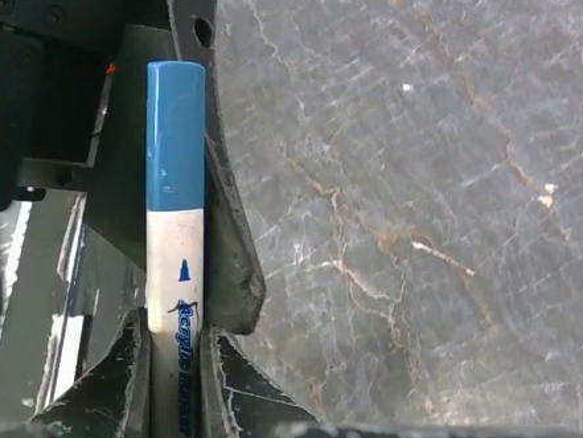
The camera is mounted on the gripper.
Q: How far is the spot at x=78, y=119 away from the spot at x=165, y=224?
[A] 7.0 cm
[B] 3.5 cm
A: A
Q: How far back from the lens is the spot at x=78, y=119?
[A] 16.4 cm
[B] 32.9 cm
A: A
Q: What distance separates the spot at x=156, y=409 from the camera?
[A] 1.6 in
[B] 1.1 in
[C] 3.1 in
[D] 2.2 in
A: C
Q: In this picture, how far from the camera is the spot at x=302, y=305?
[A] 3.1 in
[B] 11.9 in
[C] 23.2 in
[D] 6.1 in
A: B
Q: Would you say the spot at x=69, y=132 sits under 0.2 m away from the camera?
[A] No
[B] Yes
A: B
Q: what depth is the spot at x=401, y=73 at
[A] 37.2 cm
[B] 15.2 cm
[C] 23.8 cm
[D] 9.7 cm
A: A
